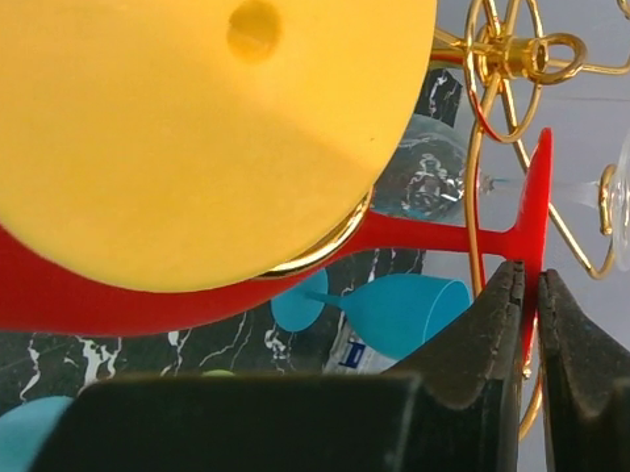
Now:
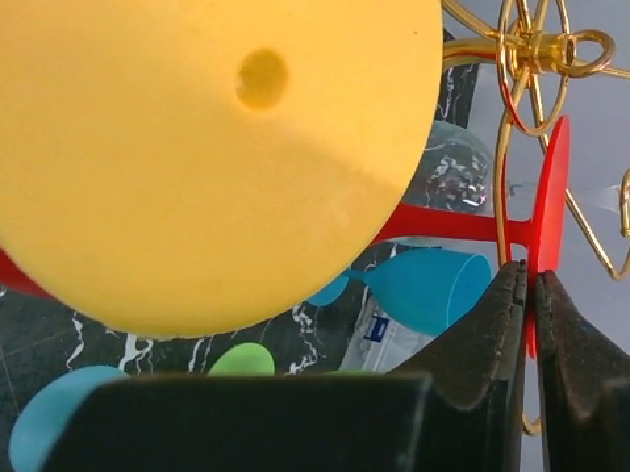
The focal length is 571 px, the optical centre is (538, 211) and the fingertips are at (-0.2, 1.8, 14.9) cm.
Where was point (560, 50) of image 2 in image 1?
[531, 56]
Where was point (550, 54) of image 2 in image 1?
[521, 59]
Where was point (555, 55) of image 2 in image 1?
[526, 61]
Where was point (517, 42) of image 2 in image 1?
[486, 49]
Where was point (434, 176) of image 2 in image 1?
[413, 178]
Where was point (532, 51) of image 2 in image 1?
[502, 57]
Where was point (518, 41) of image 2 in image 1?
[487, 48]
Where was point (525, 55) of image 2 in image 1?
[495, 61]
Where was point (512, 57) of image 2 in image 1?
[481, 63]
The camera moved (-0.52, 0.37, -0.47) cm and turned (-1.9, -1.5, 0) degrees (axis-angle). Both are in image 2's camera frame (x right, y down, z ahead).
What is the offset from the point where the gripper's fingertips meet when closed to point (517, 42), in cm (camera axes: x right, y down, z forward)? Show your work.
Same point in image 1: (486, 49)
Lens distortion: small
Corrected for the turn = (486, 49) rotated by (1.9, 1.5, 0) degrees = (501, 29)
Shift in x = 501 - 517 = -16 px
Pixels from centre = 501 - 538 = -37 px
Depth = (focal length * move right - pixels from centre * move ahead) / shift = (571 * (-0.52) - (-37) * (-0.47)) / (-16) = (-296.92 - 17.39) / (-16) = -314.31 / (-16) = 19.6 cm
Right of the camera = (x - centre x) * depth / focal length = (517 - 538) * 19.6 / 571 = -0.7 cm
Down from the camera = (y - centre y) * depth / focal length = (42 - 211) * 19.6 / 571 = -5.8 cm
Offset = (right, down, depth) - fingertips = (-0.7, -5.8, 19.6) - (-0.2, 1.8, 14.9) = (-0.5, -7.6, 4.7) cm
Between the fingers? no
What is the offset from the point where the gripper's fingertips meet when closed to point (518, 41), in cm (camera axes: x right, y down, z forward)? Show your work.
Same point in image 1: (487, 48)
Lens distortion: small
Corrected for the turn = (487, 48) rotated by (1.9, 1.5, 0) degrees = (502, 28)
Shift in x = 502 - 518 = -16 px
Pixels from centre = 502 - 538 = -36 px
Depth = (focal length * move right - pixels from centre * move ahead) / shift = (571 * (-0.52) - (-36) * (-0.47)) / (-16) = (-296.92 - 16.92) / (-16) = -313.84 / (-16) = 19.6 cm
Right of the camera = (x - centre x) * depth / focal length = (518 - 538) * 19.6 / 571 = -0.7 cm
Down from the camera = (y - centre y) * depth / focal length = (41 - 211) * 19.6 / 571 = -5.8 cm
Offset = (right, down, depth) - fingertips = (-0.7, -5.8, 19.6) - (-0.2, 1.8, 14.9) = (-0.5, -7.6, 4.7) cm
Between the fingers? no
